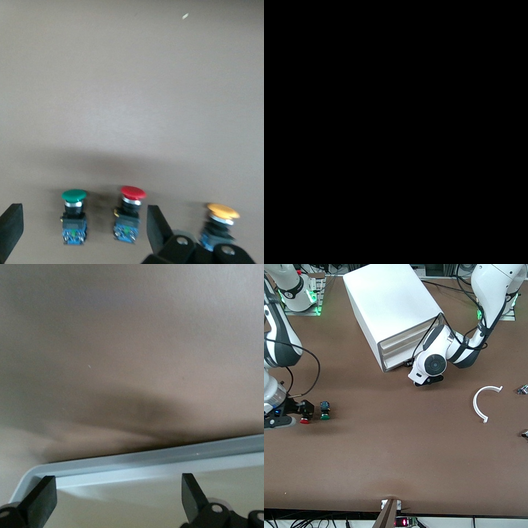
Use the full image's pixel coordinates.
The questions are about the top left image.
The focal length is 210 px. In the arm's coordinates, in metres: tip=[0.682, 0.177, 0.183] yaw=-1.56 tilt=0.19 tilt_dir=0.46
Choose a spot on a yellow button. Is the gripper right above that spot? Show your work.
Yellow button: pixel (220, 223)
Spot straight below the gripper: (102, 175)
Error right in the image ≈ 0.175 m
Error up in the image ≈ -0.069 m
Image right, in the arm's axes = (cos(yaw), sin(yaw)) = (cos(-1.56), sin(-1.56)) = (0.011, -1.000)
Image up, in the arm's axes = (-sin(yaw), cos(yaw)) = (1.000, 0.011)
Move = error right * image right + error up * image up = 0.175 * (0.011, -1.000) + (-0.069) * (1.000, 0.011) = (-0.067, -0.176) m
New position = tip + move = (0.682, 0.177) + (-0.067, -0.176) = (0.615, 0.001) m
Distance to move = sqrt((-0.067)^2 + (-0.176)^2) = 0.188 m
Lined up (within 0.02 m)? 0.188 >= 0.02, so no
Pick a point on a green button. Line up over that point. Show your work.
Green button: pixel (74, 214)
Spot straight below the gripper: (102, 175)
Error right in the image ≈ -0.044 m
Error up in the image ≈ -0.058 m
Image right, in the arm's axes = (cos(yaw), sin(yaw)) = (cos(-1.56), sin(-1.56)) = (0.011, -1.000)
Image up, in the arm's axes = (-sin(yaw), cos(yaw)) = (1.000, 0.011)
Move = error right * image right + error up * image up = -0.044 * (0.011, -1.000) + (-0.058) * (1.000, 0.011) = (-0.058, 0.043) m
New position = tip + move = (0.682, 0.177) + (-0.058, 0.043) = (0.624, 0.220) m
Distance to move = sqrt((-0.058)^2 + 0.043^2) = 0.072 m
Lined up already (within 0.02 m)? 0.072 >= 0.02, so no
